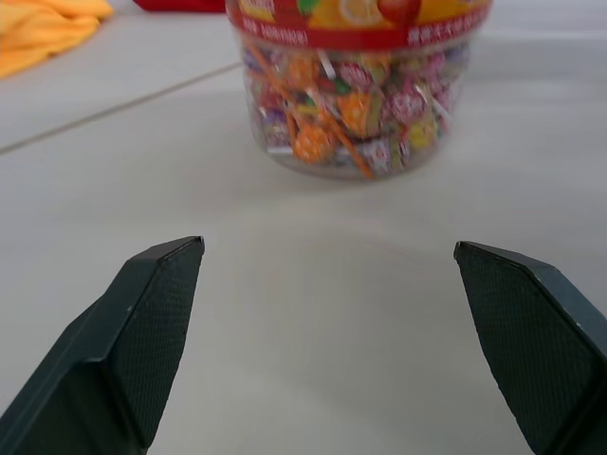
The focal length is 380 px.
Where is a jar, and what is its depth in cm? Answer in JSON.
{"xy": [353, 81], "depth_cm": 16.9}
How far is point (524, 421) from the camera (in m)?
0.07
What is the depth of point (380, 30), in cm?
15.2
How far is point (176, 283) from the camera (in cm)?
8.1
